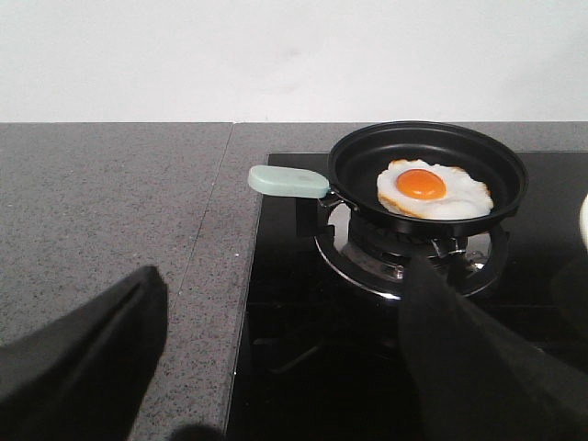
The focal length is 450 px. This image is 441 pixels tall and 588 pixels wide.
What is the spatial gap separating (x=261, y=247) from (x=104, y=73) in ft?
1.24

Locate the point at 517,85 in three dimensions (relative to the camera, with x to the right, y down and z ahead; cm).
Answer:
(30.9, -15.9, 63.0)

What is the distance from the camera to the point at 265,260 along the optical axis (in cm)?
41.9

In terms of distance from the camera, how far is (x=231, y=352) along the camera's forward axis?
1.114 ft

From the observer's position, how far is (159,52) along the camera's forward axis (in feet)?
2.01

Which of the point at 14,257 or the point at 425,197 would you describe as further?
the point at 14,257

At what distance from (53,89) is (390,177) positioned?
0.51 metres

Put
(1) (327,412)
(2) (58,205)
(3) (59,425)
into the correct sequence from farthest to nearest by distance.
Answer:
(2) (58,205), (1) (327,412), (3) (59,425)

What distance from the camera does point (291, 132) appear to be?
0.64m

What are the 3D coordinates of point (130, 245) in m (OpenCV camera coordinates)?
(-0.161, 0.044, 0.442)

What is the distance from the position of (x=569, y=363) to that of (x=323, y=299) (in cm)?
18.3

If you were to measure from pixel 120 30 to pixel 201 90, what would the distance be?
0.13 m

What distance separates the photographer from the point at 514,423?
2.86 inches

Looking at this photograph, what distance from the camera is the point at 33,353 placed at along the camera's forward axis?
0.236ft

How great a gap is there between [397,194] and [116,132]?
44.2 centimetres

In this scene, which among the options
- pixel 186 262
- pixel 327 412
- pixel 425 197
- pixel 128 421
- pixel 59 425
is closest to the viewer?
pixel 59 425

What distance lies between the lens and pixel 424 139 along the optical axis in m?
0.45

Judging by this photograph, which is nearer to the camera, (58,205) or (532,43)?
(58,205)

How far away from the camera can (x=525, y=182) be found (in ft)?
1.19

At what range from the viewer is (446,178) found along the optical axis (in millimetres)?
393

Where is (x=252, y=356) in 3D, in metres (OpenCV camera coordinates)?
(-0.032, 0.115, 0.334)

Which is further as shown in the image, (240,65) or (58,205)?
(240,65)

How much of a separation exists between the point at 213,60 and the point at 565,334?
0.51m
